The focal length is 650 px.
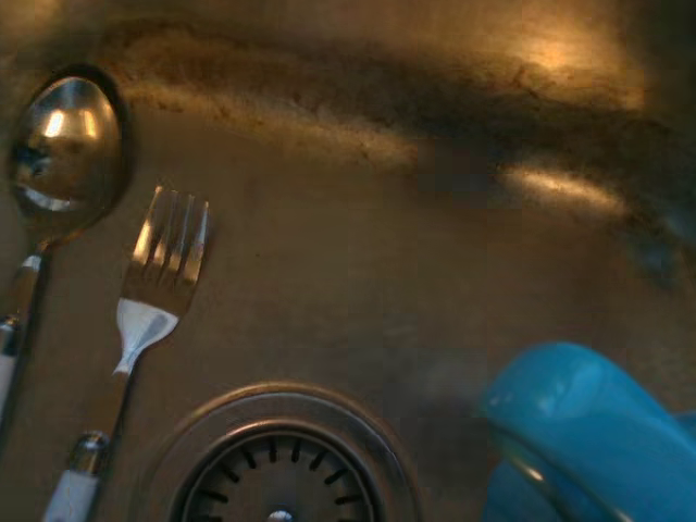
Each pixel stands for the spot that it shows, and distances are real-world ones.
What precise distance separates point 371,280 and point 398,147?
0.07 meters

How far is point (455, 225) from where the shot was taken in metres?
0.31

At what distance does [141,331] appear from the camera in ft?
0.95

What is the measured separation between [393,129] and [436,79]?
31mm

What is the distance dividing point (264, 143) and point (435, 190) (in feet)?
0.28

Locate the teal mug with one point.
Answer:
(587, 435)

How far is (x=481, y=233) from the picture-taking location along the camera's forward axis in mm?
308

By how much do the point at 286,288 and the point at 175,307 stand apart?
50 mm

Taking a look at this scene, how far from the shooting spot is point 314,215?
307 millimetres

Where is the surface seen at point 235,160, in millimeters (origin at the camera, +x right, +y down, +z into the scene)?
(-58, -50, 311)

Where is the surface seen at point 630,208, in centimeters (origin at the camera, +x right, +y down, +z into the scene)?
(13.0, -2.7, 31.4)

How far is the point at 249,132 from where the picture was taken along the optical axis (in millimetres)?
311

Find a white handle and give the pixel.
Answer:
(72,497)

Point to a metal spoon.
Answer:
[65,151]

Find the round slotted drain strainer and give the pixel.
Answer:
[278,469]

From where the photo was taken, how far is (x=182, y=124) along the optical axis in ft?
1.03

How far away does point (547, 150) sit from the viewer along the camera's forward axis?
31.4 cm

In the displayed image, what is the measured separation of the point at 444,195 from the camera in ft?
1.02
